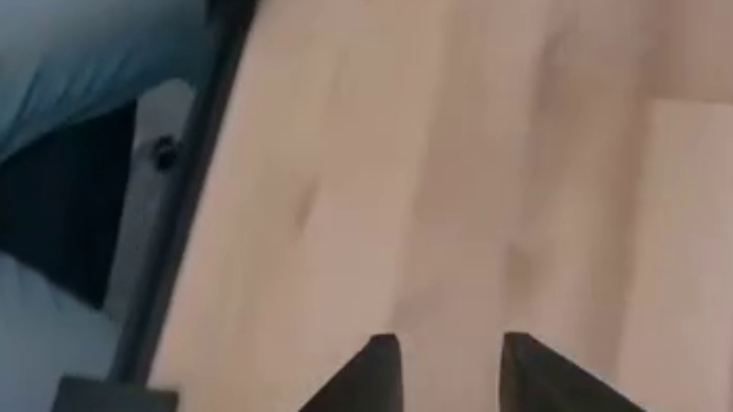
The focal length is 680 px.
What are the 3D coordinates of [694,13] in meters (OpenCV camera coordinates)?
(0.150, -0.088, 0.312)

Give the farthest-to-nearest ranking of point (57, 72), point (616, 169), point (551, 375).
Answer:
point (57, 72) > point (616, 169) > point (551, 375)

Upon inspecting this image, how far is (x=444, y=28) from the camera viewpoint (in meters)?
0.340

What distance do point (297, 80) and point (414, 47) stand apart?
6.1cm

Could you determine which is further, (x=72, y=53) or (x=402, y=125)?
(x=72, y=53)

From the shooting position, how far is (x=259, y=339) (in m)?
0.304

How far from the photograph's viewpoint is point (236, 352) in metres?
0.304

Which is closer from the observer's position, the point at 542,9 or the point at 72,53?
the point at 542,9

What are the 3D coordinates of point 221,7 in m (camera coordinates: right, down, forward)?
(-0.076, -0.105, 0.372)

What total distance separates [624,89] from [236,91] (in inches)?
7.45

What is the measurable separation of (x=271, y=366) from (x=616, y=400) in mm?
235

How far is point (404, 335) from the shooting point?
28.9 cm

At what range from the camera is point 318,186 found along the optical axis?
325 millimetres

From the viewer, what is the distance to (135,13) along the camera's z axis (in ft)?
2.466

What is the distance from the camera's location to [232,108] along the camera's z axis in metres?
0.353

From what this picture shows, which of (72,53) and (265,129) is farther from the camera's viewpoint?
(72,53)

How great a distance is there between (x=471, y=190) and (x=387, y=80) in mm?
72

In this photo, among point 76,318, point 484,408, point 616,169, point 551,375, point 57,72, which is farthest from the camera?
point 57,72

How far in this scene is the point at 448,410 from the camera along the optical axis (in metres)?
0.273

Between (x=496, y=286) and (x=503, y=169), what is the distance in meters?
0.054

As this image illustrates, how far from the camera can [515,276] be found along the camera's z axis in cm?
28.7

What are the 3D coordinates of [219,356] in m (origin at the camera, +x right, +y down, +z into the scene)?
(-0.066, 0.068, 0.305)

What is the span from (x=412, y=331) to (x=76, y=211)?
569 millimetres
